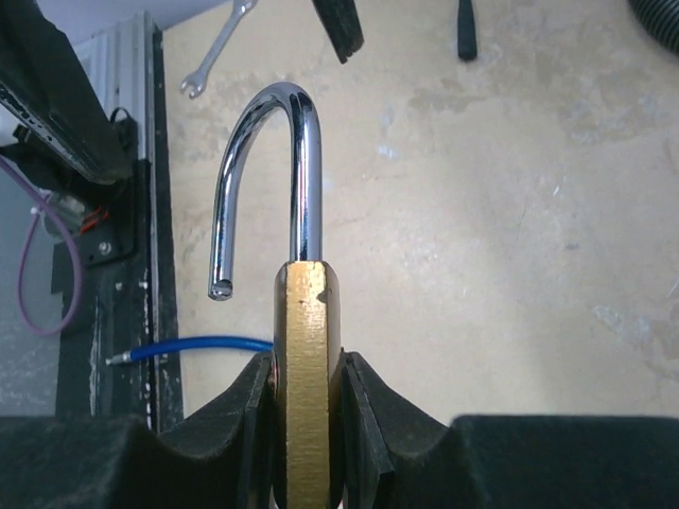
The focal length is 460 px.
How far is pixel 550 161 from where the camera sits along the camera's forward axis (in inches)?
16.52

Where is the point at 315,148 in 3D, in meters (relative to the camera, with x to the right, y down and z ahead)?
(-0.006, -0.026, 0.113)

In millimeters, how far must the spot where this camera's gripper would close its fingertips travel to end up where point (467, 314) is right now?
271

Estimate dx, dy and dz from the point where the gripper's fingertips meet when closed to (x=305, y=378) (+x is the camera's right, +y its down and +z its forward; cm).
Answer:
(0.3, -1.3, -5.4)

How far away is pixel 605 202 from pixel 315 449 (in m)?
0.389

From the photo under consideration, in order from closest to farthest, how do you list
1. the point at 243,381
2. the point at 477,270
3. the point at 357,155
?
the point at 243,381 < the point at 477,270 < the point at 357,155

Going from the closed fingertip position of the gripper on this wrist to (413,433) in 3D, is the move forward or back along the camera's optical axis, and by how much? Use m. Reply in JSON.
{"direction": "back", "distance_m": 0.063}

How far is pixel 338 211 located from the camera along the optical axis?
46.0 centimetres

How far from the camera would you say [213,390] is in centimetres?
42.5

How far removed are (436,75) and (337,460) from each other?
1.535ft

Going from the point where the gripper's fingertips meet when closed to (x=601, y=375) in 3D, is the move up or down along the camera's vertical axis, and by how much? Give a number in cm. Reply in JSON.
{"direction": "down", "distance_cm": 5.2}

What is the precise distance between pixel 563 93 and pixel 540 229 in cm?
14.1

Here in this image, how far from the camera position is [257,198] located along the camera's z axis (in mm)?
493

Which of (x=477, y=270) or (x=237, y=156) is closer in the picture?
(x=237, y=156)

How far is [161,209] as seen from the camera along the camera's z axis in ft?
1.722

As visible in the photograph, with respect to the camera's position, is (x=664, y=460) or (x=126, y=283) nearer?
(x=664, y=460)

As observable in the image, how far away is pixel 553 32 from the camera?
0.469 metres

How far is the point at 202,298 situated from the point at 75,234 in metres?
0.198

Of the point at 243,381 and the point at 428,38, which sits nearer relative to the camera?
the point at 243,381

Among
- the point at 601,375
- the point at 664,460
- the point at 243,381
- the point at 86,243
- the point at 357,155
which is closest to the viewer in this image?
the point at 664,460

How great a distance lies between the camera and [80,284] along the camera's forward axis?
50.0 cm

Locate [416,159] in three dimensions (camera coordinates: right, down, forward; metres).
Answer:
(0.075, -0.093, 0.457)

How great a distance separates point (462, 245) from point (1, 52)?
361 mm

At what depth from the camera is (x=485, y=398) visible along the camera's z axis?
14.24 inches

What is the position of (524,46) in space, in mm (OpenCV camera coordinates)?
(185, -209, 472)

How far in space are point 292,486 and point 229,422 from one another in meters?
0.017

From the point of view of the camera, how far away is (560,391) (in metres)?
0.350
